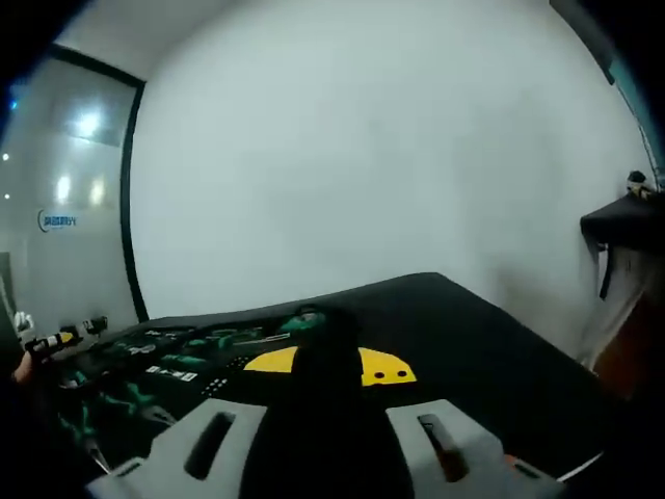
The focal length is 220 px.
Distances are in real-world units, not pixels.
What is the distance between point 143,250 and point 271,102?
855mm

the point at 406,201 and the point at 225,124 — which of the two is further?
the point at 225,124

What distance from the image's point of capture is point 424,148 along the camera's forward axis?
20.21 inches

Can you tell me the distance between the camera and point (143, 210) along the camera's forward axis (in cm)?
75.0

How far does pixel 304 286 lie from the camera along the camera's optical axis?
2.000ft

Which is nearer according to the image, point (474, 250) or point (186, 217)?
point (474, 250)

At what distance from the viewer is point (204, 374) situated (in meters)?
0.170

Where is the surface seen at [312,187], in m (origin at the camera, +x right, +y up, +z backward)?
(-0.049, 0.166, -0.586)

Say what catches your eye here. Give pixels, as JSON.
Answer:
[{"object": "toolbox", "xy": [156, 366]}, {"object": "dark stand", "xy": [623, 224]}]

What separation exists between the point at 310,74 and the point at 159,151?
0.749 meters

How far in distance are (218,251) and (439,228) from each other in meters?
0.668

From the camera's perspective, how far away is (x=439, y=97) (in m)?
0.485

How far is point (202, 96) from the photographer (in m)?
0.653

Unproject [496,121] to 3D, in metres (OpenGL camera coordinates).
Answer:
(0.509, 0.391, -0.444)

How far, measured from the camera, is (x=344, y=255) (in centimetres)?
58.1

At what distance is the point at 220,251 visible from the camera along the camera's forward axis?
25.99 inches

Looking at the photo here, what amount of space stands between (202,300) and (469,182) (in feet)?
3.103

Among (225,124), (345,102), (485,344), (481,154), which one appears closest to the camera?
(485,344)
